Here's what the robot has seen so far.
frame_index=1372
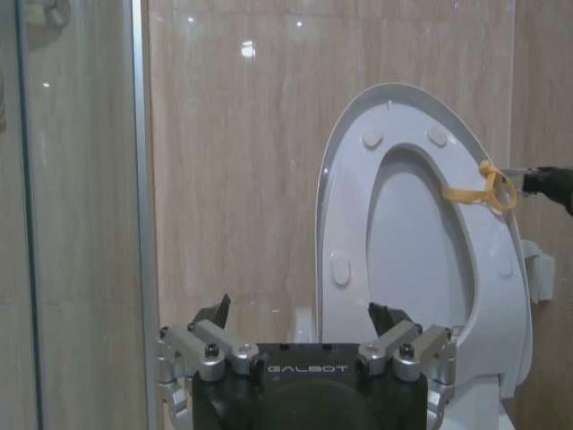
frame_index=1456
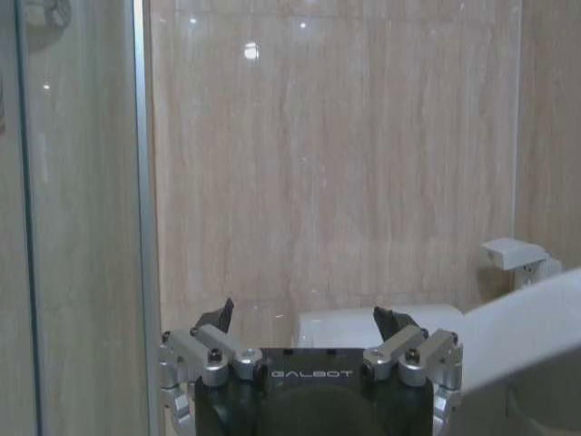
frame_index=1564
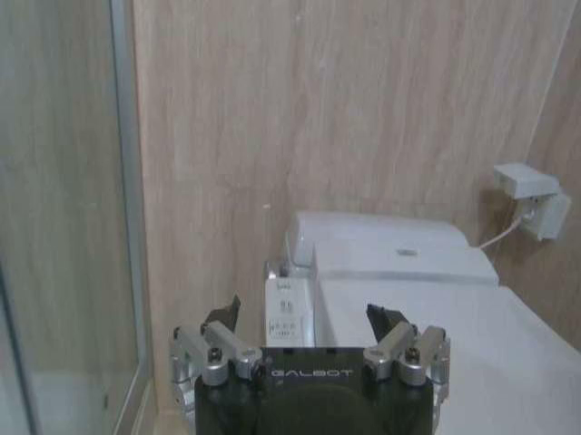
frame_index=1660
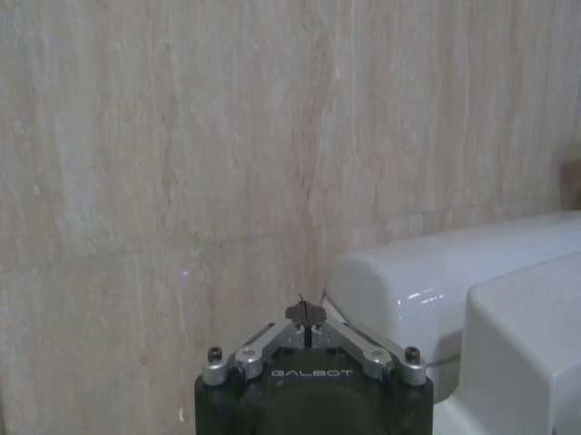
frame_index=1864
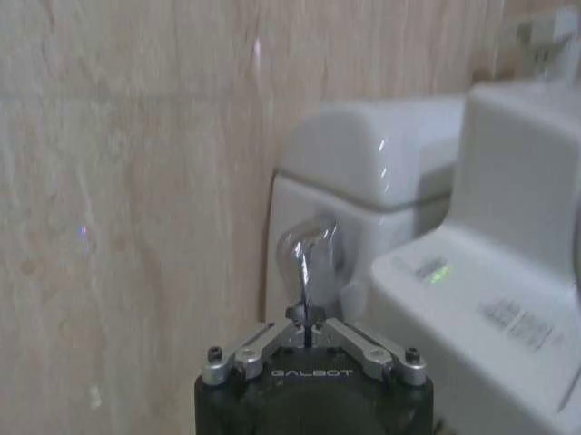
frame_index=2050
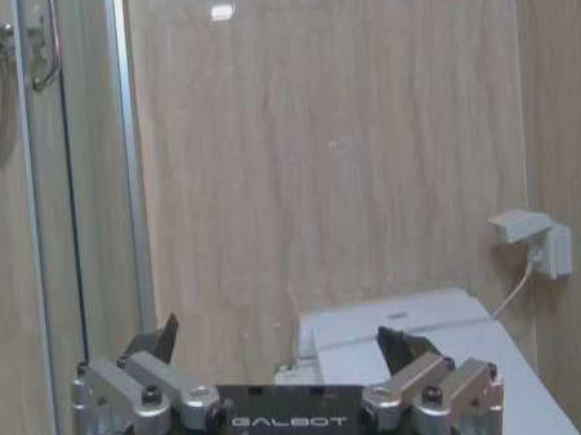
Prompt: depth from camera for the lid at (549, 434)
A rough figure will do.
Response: Somewhere near 66 centimeters.

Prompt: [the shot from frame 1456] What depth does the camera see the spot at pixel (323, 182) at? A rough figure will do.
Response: 83 centimeters from the camera.

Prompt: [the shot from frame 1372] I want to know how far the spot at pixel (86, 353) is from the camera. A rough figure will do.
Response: 75 centimeters.

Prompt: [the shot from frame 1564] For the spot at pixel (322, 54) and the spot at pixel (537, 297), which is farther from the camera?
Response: The spot at pixel (537, 297) is more distant.

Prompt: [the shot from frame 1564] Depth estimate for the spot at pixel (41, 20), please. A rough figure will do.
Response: About 40 centimeters from the camera.

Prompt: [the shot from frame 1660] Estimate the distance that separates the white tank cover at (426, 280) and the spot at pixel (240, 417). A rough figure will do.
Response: I'd say 23 centimeters.

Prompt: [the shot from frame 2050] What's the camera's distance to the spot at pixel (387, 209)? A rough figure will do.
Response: 116 centimeters or so.

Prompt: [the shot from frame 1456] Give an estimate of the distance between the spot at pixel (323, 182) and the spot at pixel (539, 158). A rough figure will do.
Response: Best guess: 59 centimeters.

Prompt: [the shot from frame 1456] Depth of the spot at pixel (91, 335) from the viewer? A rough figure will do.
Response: About 75 centimeters from the camera.

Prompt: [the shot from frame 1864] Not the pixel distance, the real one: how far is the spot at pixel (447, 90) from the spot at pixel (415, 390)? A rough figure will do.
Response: About 60 centimeters, straight-line.

